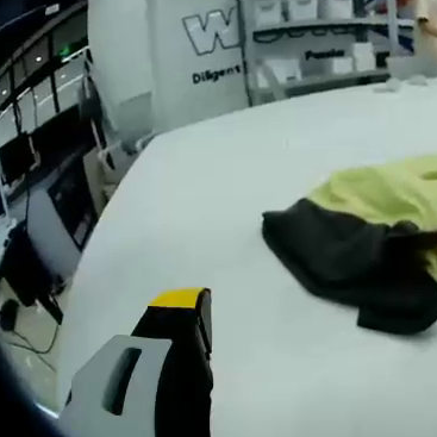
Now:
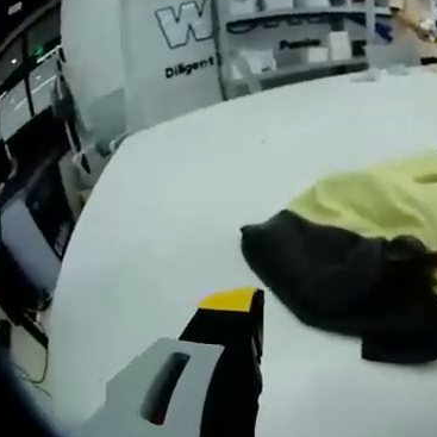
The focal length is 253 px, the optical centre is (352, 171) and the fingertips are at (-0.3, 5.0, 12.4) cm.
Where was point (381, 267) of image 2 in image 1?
[381, 248]
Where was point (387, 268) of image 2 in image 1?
[386, 247]
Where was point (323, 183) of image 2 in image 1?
[337, 177]
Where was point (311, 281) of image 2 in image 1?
[320, 259]
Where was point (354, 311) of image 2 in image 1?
[355, 285]
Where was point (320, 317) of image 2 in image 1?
[326, 289]
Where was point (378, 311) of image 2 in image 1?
[376, 285]
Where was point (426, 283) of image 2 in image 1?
[420, 263]
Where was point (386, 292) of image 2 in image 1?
[384, 268]
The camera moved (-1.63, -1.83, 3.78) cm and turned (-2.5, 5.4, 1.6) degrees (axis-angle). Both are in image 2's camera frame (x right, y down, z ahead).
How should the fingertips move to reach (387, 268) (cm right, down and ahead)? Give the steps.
In image 1: (386, 247)
Lens distortion: too large to triangulate
Depth by eye: about 19.0 cm
Right of the camera: about 2.8 cm
Down from the camera: about 7.7 cm
Offset = (right, down, depth) - fingertips = (2.8, 7.7, 19.0) - (-0.3, 5.0, 12.4) = (3.1, 2.7, 6.6) cm
If I closed now, would that point be between the fingertips? no
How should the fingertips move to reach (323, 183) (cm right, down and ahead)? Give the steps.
In image 1: (337, 177)
Lens distortion: small
With the camera's turn undone = (337, 177) rotated by (2.5, -5.4, -1.6) degrees = (313, 167)
Disparity in y = 167 - 183 = -16 px
Pixels from centre = 167 - 171 = -4 px
Depth = (focal length * move down - pixels from centre * move ahead) / disparity = (253 * (-1.83) - (-4) * 3.78) / (-16) = (-462.99 - (-15.12)) / (-16) = -447.87 / (-16) = 28.0 cm
Right of the camera = (x - centre x) * depth / focal length = (323 - 352) * 28.0 / 253 = -3.2 cm
Down from the camera = (y - centre y) * depth / focal length = (183 - 171) * 28.0 / 253 = 1.3 cm
Offset = (right, down, depth) - fingertips = (-3.2, 1.3, 28.0) - (-0.3, 5.0, 12.4) = (-2.9, -3.7, 15.6) cm
If I closed now, would that point be between the fingertips? no
